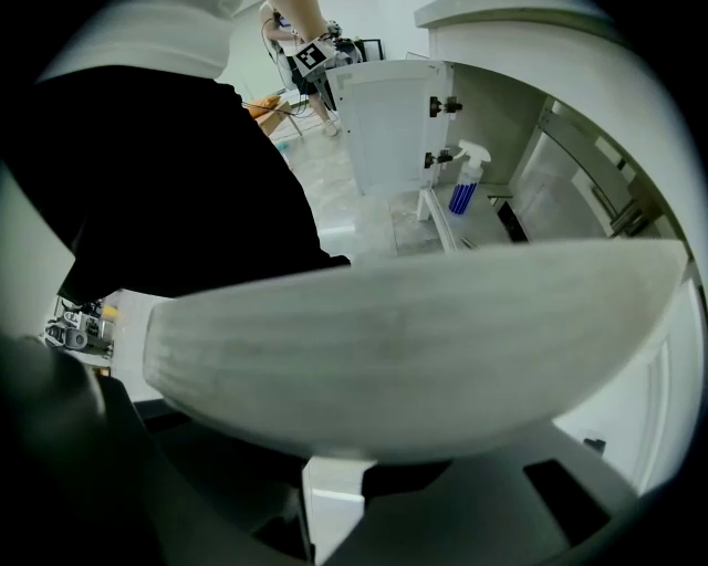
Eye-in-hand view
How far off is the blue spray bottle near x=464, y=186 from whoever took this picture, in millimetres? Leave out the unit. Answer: 389
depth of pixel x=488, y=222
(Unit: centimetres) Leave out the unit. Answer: 46.5
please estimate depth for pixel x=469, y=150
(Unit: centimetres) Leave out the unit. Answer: 30.3
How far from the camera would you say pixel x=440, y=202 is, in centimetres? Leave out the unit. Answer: 53.4
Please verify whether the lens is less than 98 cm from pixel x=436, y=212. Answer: Yes.
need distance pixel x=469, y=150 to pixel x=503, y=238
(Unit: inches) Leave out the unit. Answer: 12.1
